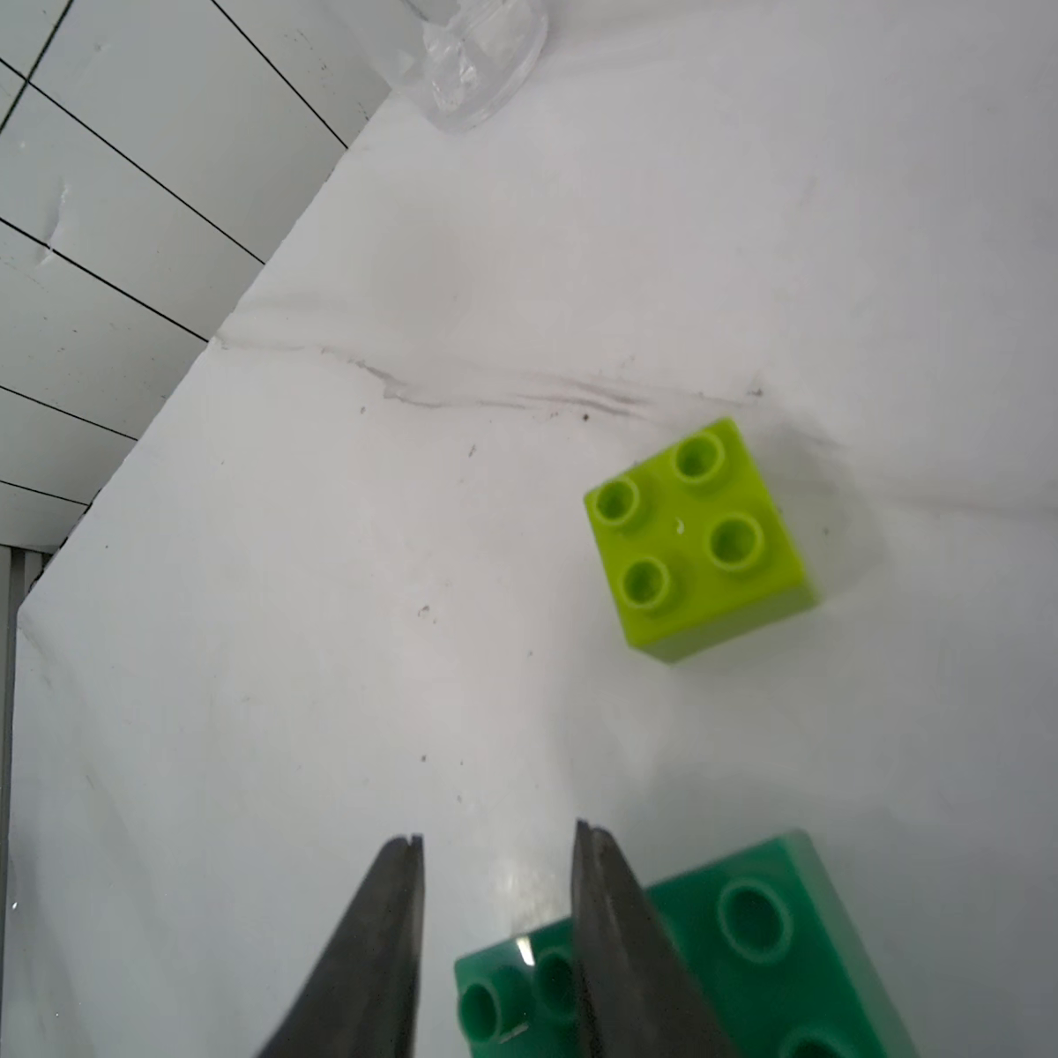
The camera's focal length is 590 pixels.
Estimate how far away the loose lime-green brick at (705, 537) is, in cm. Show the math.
Physical size ≈ 3.0 cm
Opposite edges: (608, 579), (776, 508)
Apparent size = √((776 - 608)² + (579 - 508)²) = 182 px
Distance = focal length × physical size / apparent size = 590 × 3.0 / 182 = 9.7 cm
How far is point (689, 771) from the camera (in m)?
0.112
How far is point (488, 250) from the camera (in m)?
0.194
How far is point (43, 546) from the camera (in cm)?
41.5
